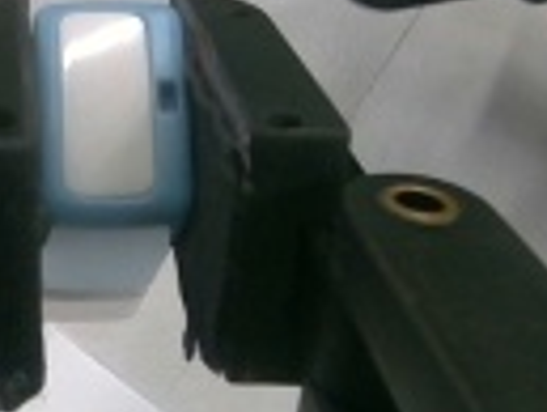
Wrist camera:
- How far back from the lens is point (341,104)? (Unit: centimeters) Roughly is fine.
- 32 centimeters
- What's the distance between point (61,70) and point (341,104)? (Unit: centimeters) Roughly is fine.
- 23 centimeters
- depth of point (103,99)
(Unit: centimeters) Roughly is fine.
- 10 centimeters
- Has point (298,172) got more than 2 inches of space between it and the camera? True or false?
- true
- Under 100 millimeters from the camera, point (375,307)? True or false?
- true
